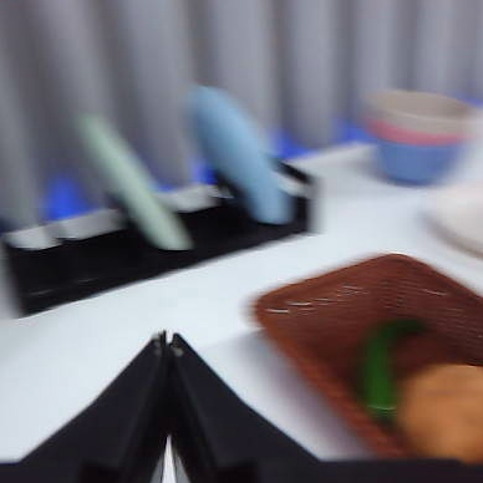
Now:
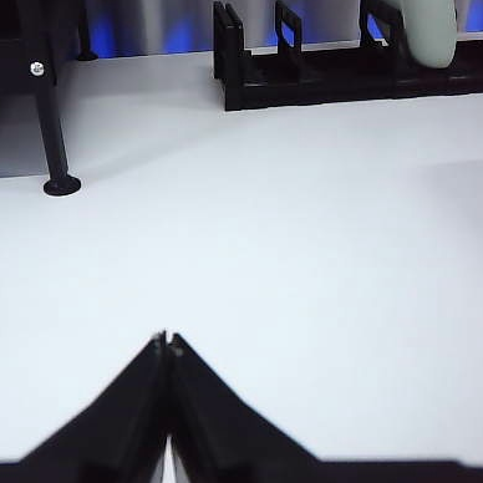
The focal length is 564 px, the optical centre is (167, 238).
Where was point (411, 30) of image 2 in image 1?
[153, 230]
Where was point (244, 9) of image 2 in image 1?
[21, 196]
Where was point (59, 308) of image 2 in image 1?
out of view
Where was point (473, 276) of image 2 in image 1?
hidden
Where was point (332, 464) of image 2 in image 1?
on the gripper
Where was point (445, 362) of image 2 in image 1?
out of view
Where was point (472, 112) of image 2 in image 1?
[211, 282]
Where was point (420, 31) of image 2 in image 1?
[159, 231]
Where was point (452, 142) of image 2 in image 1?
[199, 320]
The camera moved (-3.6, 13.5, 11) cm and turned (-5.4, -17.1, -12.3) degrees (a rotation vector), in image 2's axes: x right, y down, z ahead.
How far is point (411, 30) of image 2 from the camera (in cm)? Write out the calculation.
Same point in image 1: (153, 230)
Lens distortion: small
With the camera's turn undone = (153, 230) rotated by (5.4, 17.1, 12.3) degrees = (333, 191)
Shift in y = 191 − 30 = 161 px
Pixels from centre = 191 − 238 = -47 px
Depth = (focal length × move down − pixels from centre × move ahead) / shift = (564 × 13.5 − (-47) × 11) / 161 = (7614 − (-517)) / 161 = 8131 / 161 = 50.5 cm
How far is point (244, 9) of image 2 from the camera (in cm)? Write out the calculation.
Same point in image 1: (21, 196)
Lens distortion: small
With the camera's turn undone = (21, 196) rotated by (5.4, 17.1, 12.3) degrees = (208, 132)
Shift in y = 132 − 9 = 123 px
Pixels from centre = 132 − 238 = -106 px
Depth = (focal length × move down − pixels from centre × move ahead) / shift = (564 × 13.5 − (-106) × 11) / 123 = (7614 − (-1166)) / 123 = 8780 / 123 = 71.4 cm
